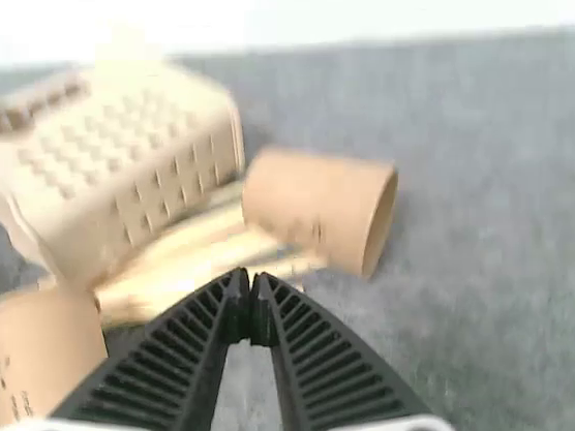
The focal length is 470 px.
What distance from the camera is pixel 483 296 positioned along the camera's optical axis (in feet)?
0.980

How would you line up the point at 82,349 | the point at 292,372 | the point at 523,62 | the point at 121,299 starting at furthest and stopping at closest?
the point at 523,62
the point at 121,299
the point at 82,349
the point at 292,372

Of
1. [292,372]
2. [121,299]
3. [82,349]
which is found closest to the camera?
[292,372]

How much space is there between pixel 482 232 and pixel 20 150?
12.08 inches

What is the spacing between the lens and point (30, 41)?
1.696 feet

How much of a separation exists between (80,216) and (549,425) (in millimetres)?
275

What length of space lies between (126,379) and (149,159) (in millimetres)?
223

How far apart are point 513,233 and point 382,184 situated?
116 mm

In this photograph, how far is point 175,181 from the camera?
1.051 feet

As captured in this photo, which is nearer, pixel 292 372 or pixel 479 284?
pixel 292 372

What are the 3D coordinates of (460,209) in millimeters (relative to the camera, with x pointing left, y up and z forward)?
(-125, 5, 345)

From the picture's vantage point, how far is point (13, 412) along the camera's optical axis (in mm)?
203

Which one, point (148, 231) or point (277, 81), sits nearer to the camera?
point (148, 231)

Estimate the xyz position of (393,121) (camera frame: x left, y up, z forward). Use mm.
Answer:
(-93, 83, 414)

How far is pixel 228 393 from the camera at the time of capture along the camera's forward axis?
270mm

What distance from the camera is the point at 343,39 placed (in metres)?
0.509

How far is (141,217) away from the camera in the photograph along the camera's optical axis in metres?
0.311

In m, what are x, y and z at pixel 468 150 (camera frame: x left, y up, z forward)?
(-0.146, 0.053, 0.384)

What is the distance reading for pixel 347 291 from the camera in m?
0.307

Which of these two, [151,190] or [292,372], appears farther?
[151,190]

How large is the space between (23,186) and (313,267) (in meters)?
0.185

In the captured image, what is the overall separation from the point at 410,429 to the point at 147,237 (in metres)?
0.280

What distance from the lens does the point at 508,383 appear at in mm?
263
